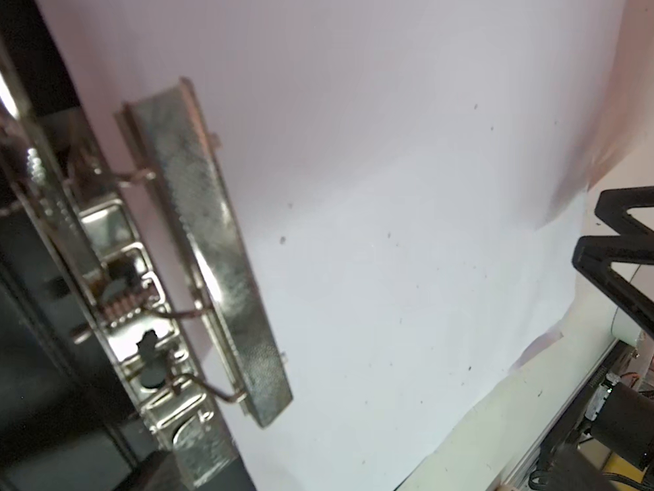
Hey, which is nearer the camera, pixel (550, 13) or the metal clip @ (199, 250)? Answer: metal clip @ (199, 250)
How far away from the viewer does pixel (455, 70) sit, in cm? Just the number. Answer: 12.5
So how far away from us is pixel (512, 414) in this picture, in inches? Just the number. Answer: 12.3
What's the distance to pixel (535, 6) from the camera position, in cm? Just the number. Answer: 13.7
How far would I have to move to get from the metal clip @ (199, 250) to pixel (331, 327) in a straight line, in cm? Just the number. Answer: 6.8
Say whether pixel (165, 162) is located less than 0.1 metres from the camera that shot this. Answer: Yes.
